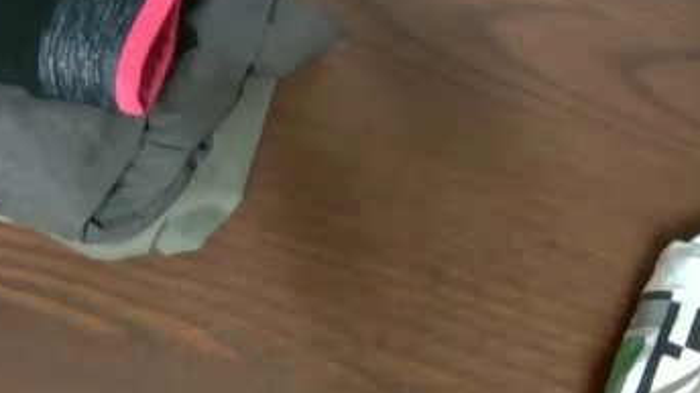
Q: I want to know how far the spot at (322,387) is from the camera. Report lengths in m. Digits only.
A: 0.361
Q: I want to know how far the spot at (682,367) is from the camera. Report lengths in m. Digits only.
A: 0.334
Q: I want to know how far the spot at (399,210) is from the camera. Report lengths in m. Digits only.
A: 0.400
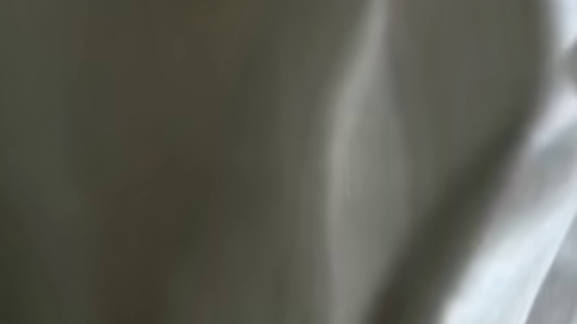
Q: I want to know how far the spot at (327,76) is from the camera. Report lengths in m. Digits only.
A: 0.179
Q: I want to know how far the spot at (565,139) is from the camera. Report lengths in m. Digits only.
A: 0.274
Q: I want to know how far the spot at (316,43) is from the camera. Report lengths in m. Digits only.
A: 0.172
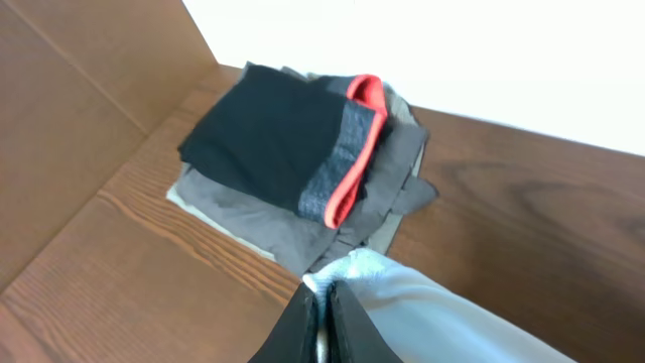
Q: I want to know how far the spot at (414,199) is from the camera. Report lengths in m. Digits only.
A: 0.402
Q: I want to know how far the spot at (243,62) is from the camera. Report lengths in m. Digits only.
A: 0.655
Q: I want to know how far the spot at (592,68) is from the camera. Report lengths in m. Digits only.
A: 0.343
